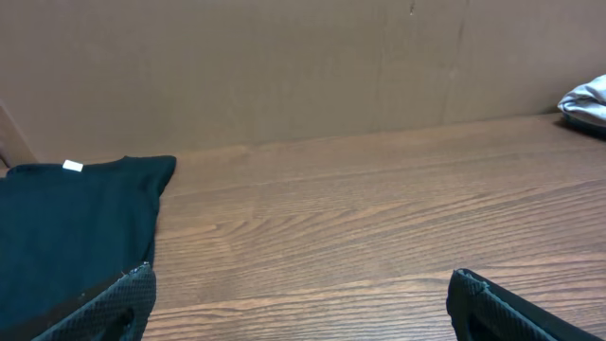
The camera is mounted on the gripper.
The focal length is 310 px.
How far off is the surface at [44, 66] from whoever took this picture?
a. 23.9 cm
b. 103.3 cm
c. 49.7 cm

c. 49.7 cm

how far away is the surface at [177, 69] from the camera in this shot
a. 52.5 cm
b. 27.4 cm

a. 52.5 cm

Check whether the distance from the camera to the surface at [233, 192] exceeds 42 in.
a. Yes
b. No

b. No

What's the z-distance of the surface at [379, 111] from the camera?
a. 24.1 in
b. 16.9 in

a. 24.1 in

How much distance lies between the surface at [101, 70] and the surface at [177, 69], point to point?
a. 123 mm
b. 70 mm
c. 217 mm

a. 123 mm

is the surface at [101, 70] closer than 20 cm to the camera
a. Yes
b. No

b. No

